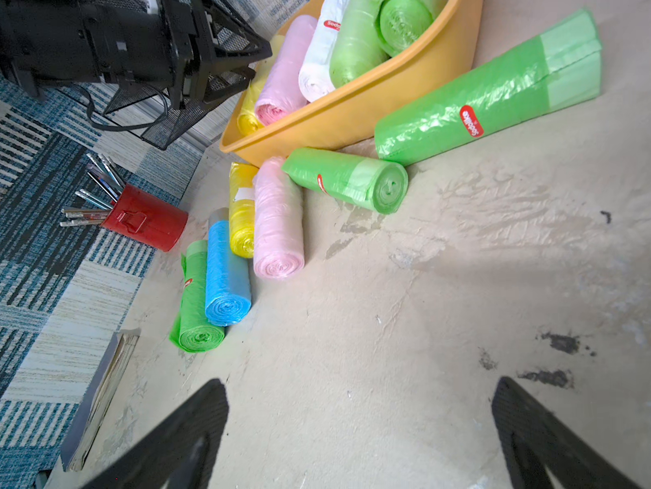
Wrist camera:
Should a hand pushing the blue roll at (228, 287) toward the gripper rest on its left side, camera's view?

yes

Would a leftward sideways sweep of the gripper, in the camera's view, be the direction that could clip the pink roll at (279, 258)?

yes

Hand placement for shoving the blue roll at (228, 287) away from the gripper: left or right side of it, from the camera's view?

right

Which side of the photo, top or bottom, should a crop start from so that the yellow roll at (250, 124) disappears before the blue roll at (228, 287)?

top

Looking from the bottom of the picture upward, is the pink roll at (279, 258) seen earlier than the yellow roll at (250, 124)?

yes

